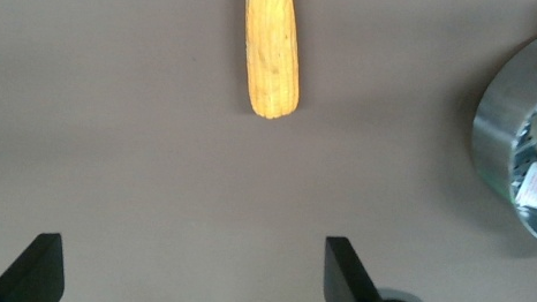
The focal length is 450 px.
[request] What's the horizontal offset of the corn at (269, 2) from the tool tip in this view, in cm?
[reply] 5.2 centimeters to the right
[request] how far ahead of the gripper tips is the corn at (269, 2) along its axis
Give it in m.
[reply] 0.264 meters
